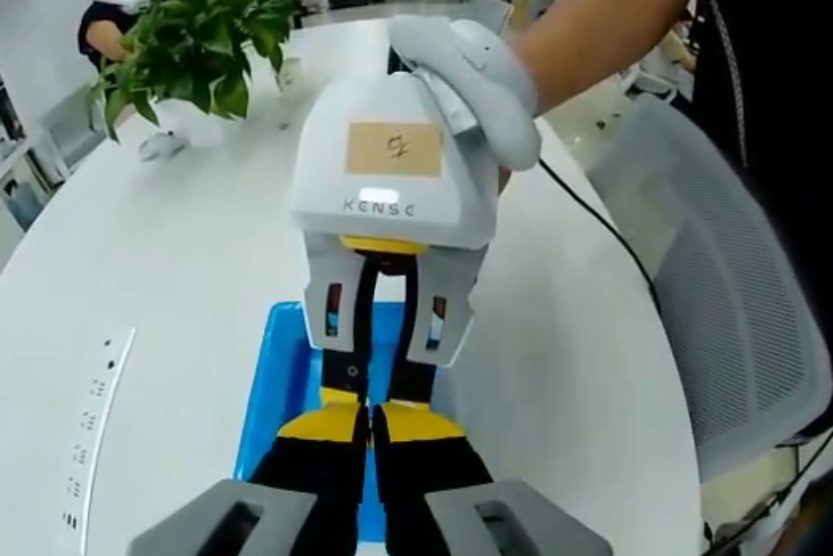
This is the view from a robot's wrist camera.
Prompt: For someone standing in front of the camera and facing it, is the potted plant to their right or left?
Response: right

Prompt: To keep a napkin apart from the potted plant, which side of the photo, right or left, should it be placed on?
Response: right

Prompt: Tapping the blue container seen at <289, 370> on its left edge sends it which way, away from the centre or toward the centre of the image?
Response: toward the centre

